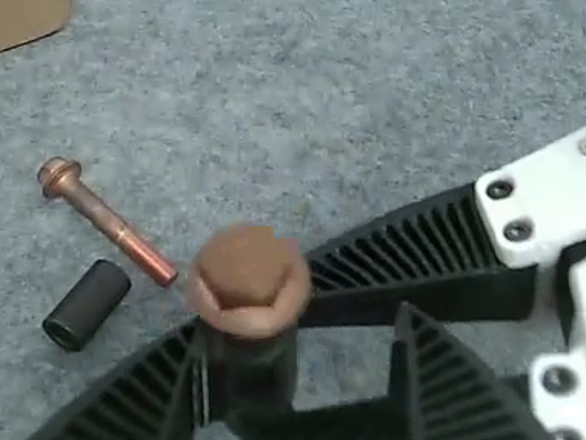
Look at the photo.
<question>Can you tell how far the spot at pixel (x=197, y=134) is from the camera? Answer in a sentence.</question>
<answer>I'd estimate 35.2 cm.</answer>
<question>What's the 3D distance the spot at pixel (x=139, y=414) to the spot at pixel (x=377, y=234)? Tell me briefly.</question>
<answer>Around 8.2 cm.</answer>
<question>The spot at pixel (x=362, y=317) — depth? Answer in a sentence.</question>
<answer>It's roughly 15.9 cm from the lens.</answer>
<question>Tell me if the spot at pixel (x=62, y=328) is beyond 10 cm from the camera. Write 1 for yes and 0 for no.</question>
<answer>1</answer>
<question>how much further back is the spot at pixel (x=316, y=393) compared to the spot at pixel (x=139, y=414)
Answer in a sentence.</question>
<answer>Depth difference is 19.3 cm.</answer>
